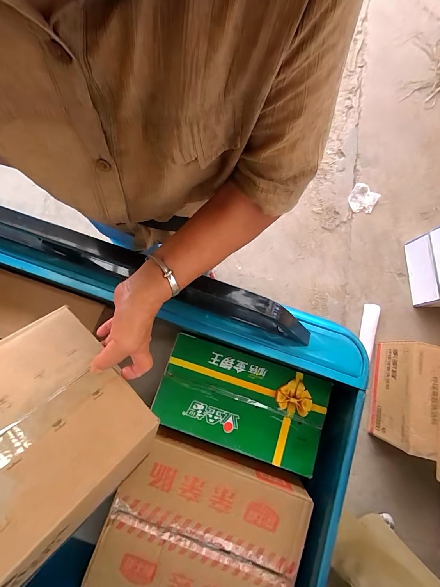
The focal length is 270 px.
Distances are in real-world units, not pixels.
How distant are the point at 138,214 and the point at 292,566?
31.18 inches

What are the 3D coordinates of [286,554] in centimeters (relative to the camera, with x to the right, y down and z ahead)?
(14.7, 58.0, 60.1)

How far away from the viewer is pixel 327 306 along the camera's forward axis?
1227mm

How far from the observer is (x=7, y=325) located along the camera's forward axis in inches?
25.72

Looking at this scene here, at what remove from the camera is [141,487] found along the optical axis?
0.613m

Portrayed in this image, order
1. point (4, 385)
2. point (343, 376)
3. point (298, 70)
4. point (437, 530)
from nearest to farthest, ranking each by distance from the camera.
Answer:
point (298, 70) < point (4, 385) < point (343, 376) < point (437, 530)

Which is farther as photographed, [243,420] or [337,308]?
[337,308]

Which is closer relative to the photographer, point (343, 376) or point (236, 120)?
point (236, 120)

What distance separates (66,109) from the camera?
0.703 ft

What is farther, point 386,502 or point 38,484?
point 386,502

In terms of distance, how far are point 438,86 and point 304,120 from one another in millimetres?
2191

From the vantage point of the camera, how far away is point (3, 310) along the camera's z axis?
0.659m

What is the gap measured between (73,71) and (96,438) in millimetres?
342

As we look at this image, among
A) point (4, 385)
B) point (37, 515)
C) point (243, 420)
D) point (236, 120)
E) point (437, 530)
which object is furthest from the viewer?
point (437, 530)

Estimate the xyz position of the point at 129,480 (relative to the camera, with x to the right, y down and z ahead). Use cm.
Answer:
(-20.9, 43.0, 62.2)

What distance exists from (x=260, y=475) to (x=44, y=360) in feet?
1.836

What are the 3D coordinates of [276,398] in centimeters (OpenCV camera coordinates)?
(14.1, 26.2, 67.7)

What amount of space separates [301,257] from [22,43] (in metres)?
1.223

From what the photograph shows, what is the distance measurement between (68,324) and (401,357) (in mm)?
1160

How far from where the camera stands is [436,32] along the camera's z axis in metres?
1.749

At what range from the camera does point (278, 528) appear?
1.988ft

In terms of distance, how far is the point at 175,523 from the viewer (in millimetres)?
603

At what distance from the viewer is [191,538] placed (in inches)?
23.68
